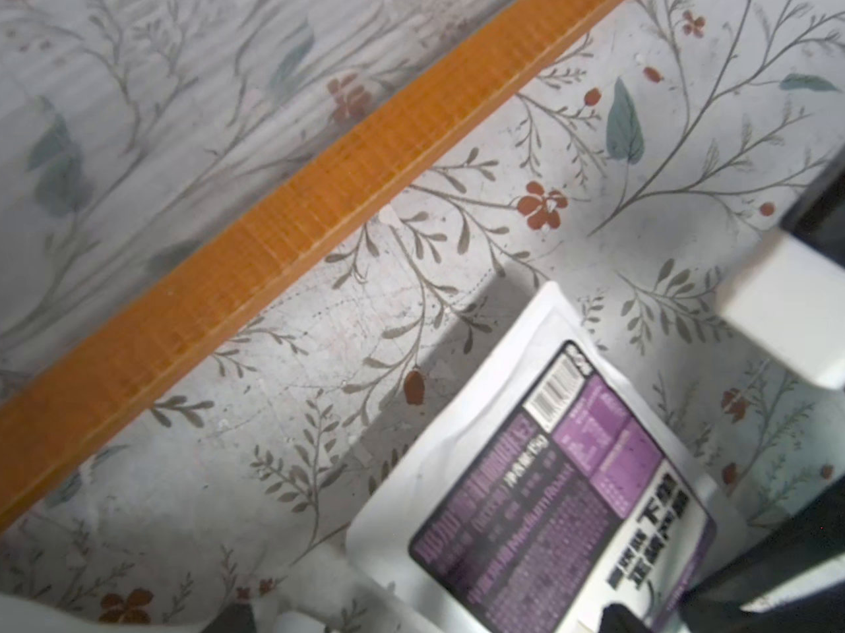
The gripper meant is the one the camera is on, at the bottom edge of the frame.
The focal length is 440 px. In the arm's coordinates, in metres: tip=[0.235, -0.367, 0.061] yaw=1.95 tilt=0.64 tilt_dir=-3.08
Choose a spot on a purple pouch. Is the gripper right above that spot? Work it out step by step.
Purple pouch: pixel (538, 500)
Spot straight below the gripper: (394, 573)
Error right in the picture ≈ 0.046 m
Error up in the picture ≈ 0.018 m
Picture right, in the arm's axes = (cos(yaw), sin(yaw)) = (cos(1.95), sin(1.95)) = (-0.370, 0.929)
Picture up, in the arm's axes = (-sin(yaw), cos(yaw)) = (-0.929, -0.370)
Move = error right × picture right + error up × picture up = 0.046 × (-0.370, 0.929) + 0.018 × (-0.929, -0.370) = (-0.034, 0.036) m
Target = tip + move = (0.235, -0.367) + (-0.034, 0.036) = (0.201, -0.331) m
Distance to move = √((-0.034)² + 0.036²) = 0.050 m
Lined up (within 0.02 m)? 0.050 ≥ 0.02, so no
